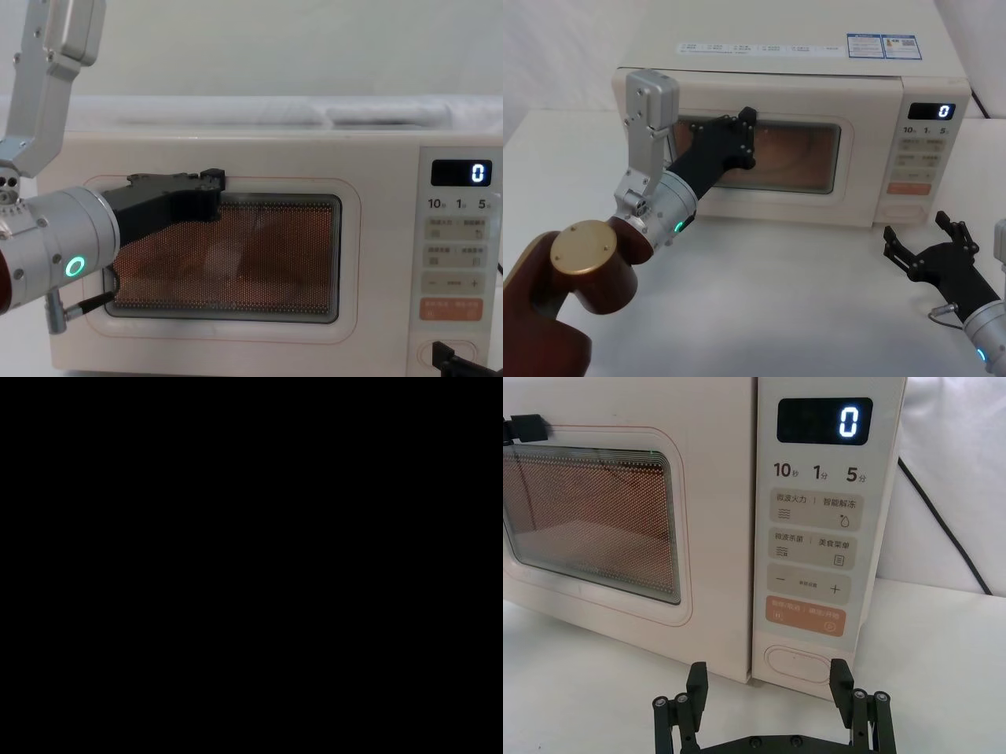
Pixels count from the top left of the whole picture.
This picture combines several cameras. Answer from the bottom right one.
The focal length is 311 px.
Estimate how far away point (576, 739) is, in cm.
23.2
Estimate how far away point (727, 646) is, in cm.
27.0
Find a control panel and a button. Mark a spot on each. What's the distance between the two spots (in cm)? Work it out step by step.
Control panel: pixel (813, 534), depth ≈ 20.1 cm
Button: pixel (795, 662), depth ≈ 24.7 cm
Offset in the image plane ≈ 9.7 cm
Depth offset = 24.7 - 20.1 = 4.6 cm
Straight-line distance = √(offset in the image plane² + depth offset²) = √(9.7² + 4.6²) = 10.7 cm
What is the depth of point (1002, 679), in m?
0.30
